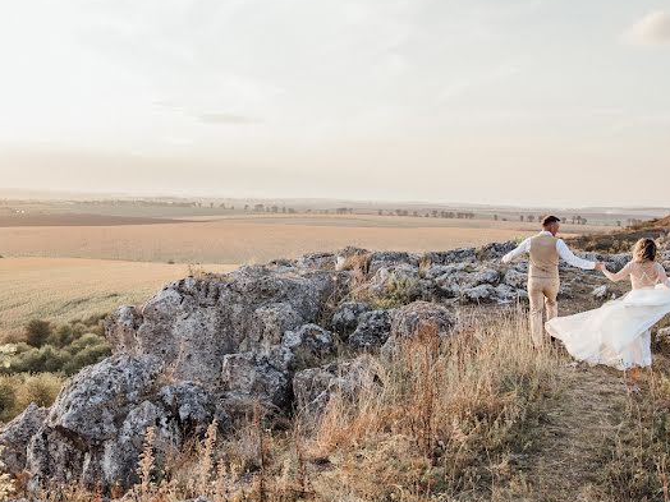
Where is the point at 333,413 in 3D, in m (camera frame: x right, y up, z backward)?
(-0.06, -2.37, -8.37)

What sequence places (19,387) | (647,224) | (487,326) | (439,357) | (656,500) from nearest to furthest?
(656,500) → (439,357) → (487,326) → (19,387) → (647,224)

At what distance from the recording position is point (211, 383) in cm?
1148

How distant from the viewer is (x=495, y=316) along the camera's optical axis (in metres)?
12.9

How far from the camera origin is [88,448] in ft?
26.6

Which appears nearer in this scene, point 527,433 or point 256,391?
point 527,433

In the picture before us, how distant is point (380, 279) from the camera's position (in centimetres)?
1590

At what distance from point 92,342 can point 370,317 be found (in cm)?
2027

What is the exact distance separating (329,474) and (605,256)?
16.1 meters

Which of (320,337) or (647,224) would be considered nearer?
(320,337)

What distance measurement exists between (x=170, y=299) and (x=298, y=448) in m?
6.87

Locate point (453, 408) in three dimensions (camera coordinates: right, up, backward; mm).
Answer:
(1517, -2090, -7837)

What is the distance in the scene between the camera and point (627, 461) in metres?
6.97

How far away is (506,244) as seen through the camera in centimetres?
2309

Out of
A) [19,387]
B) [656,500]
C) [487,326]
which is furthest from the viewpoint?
[19,387]

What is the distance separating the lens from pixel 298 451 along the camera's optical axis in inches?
305

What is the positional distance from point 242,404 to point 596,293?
932 cm

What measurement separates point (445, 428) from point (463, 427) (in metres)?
0.22

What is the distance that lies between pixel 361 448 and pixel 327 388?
2290mm

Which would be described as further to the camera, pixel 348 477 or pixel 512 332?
pixel 512 332

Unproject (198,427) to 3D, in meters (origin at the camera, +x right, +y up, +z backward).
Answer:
(-2.10, -2.71, -8.56)

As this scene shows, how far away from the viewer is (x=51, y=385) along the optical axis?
793 inches

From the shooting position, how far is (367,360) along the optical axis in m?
10.4
